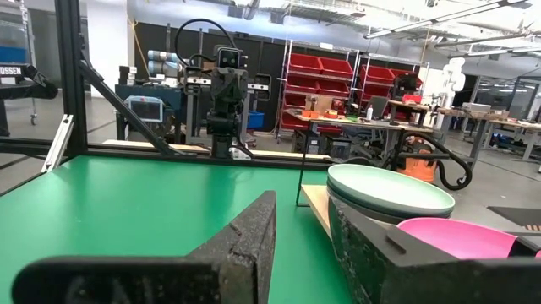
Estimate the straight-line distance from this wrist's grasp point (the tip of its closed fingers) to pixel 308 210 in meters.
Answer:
0.421

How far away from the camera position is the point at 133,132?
95.74 inches

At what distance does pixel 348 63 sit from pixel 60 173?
11.893 feet

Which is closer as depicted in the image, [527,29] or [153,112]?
[153,112]

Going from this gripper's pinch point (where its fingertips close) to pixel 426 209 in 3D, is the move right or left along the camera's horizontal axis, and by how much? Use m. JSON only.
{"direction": "right", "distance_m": 0.191}

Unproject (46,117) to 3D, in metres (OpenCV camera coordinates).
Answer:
(-3.150, -0.490, 3.752)

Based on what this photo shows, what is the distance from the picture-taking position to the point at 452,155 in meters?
2.751

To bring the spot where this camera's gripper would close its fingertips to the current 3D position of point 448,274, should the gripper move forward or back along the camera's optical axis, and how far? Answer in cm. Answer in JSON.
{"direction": "back", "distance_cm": 6.9}

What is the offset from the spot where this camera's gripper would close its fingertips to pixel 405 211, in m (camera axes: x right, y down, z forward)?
(0.166, 0.059, 0.249)

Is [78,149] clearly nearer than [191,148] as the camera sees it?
Yes

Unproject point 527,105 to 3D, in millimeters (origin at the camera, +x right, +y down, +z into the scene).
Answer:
(4330, -813, 4575)

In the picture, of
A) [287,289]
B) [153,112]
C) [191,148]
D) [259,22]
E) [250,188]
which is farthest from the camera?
[259,22]

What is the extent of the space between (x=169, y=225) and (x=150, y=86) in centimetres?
219.9

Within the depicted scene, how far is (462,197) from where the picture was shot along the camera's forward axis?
111.61 inches

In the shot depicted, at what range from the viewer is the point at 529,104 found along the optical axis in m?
4.566

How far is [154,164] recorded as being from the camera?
2.151ft

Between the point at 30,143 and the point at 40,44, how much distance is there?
12.666 feet

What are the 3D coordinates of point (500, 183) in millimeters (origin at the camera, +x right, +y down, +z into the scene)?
(2893, 390, 3416)

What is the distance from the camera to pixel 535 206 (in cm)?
280.7

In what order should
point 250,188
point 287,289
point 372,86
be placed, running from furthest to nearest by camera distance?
1. point 372,86
2. point 250,188
3. point 287,289

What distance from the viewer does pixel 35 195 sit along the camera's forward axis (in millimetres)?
444

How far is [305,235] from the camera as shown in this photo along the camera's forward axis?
433mm

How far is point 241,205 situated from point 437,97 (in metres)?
3.106

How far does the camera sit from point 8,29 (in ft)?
10.729

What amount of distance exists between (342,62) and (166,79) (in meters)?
2.306

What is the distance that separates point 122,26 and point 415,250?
457.0 centimetres

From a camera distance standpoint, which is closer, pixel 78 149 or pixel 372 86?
pixel 78 149
